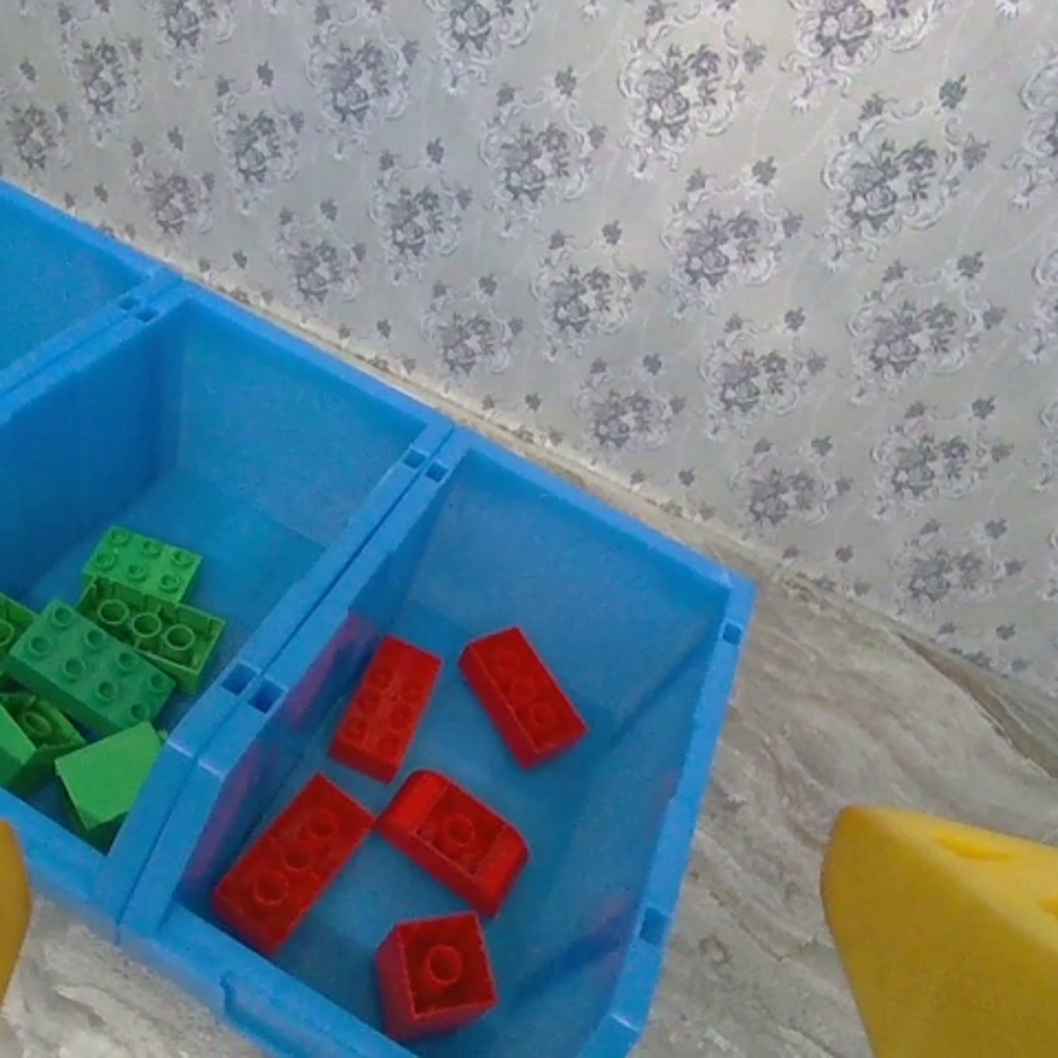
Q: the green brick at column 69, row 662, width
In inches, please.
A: 1.3 inches
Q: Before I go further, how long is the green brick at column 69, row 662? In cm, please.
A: 6.2 centimeters
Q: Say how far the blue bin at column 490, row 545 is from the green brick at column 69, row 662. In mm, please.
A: 199 millimeters
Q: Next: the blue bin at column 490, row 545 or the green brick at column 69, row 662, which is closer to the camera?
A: the green brick
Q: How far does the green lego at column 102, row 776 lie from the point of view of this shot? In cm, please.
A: 32.7 centimeters
